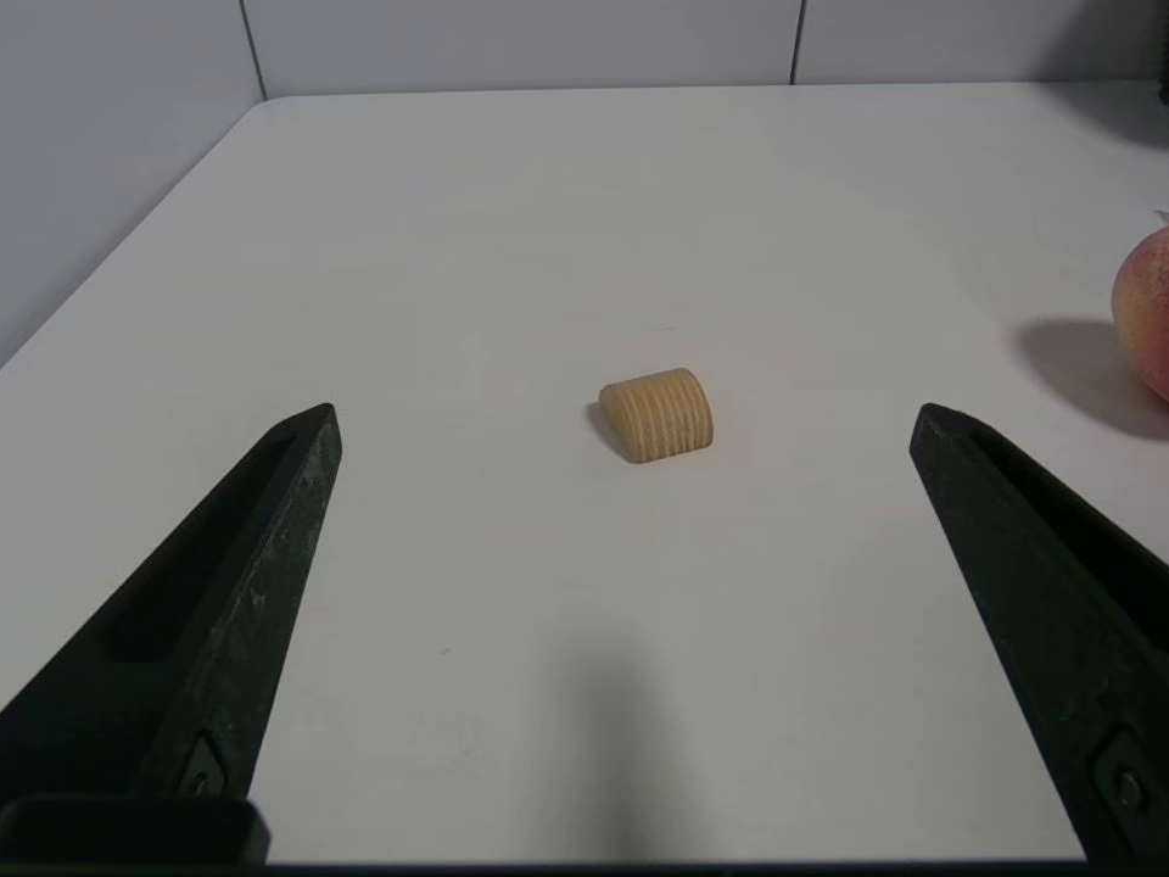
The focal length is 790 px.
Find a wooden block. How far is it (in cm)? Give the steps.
Position in the image: (656, 414)
Edge pixels: (612, 427), (707, 402)
Span in pixels = sqrt((707 - 612)^2 + (427 - 402)^2) = 98 px
Real span ≈ 3.7 cm
Distance from the camera = focal length * real span / span in pixels = 790 * 3.7 / 98 = 29.8 cm
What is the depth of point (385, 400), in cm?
32.9
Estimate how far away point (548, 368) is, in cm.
34.1
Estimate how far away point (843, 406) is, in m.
0.318
